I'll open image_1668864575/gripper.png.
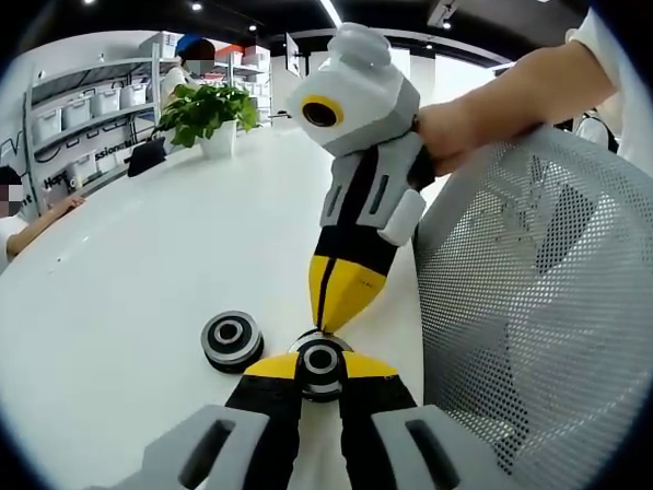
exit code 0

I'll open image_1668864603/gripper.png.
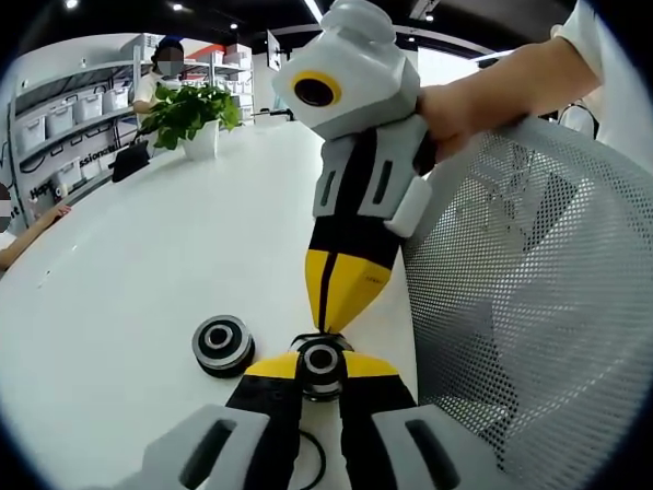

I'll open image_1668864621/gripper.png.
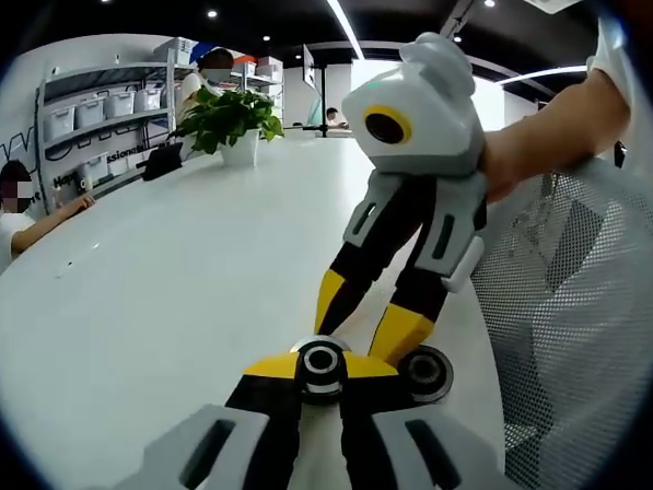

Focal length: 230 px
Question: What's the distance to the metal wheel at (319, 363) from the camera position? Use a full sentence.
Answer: In camera coordinates, the metal wheel at (319, 363) has a depth of 12.2 centimetres.

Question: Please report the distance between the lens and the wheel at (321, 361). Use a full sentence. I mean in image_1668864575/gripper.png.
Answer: Measured from the camera, the wheel at (321, 361) is 12.5 centimetres away.

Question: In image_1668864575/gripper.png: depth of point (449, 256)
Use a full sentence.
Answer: The image puts point (449, 256) at a depth of 21.8 centimetres.

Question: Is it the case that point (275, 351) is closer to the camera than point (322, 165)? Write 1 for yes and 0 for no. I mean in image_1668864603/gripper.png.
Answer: 1

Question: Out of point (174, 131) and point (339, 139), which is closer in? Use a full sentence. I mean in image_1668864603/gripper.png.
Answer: When point (174, 131) and point (339, 139) are compared by distance to the camera, the closer is point (339, 139).

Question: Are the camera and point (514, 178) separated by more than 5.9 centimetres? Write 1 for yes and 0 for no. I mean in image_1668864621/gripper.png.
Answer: 1

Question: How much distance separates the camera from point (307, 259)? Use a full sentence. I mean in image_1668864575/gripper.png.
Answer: The distance between the camera and point (307, 259) comes out to 23.4 centimetres.

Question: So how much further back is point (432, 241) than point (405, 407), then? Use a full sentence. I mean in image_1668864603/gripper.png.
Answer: Compared with point (405, 407), point (432, 241) is farther from the lens by 17.9 centimetres.

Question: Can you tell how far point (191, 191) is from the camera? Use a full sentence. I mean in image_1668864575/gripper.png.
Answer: Point (191, 191) lies at roughly 42.8 centimetres from the camera.

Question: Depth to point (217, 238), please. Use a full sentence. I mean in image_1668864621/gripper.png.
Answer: The z-distance from the camera to point (217, 238) is 28.8 centimetres.

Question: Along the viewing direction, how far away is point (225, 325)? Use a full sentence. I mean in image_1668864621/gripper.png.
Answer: From the look of it, point (225, 325) is 16.5 centimetres from the camera.

